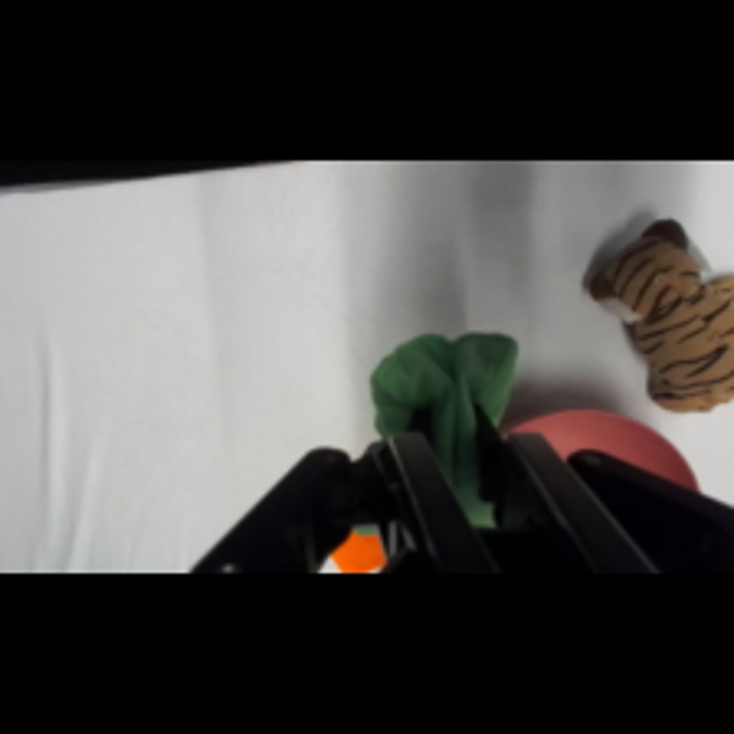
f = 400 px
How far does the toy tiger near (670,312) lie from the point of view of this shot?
It's roughly 10.6 inches from the lens.
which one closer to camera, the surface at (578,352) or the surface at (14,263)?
The closer one is the surface at (578,352).
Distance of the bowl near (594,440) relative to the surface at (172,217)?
They're about 16.5 inches apart.
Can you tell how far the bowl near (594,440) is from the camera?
13.0 inches or so.
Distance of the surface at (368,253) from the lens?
13.5 inches from the camera.
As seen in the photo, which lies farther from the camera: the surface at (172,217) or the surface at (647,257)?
That would be the surface at (172,217).
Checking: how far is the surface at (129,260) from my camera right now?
The surface at (129,260) sits about 14.6 inches away.
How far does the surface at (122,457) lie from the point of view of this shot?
Maybe 16.1 inches.
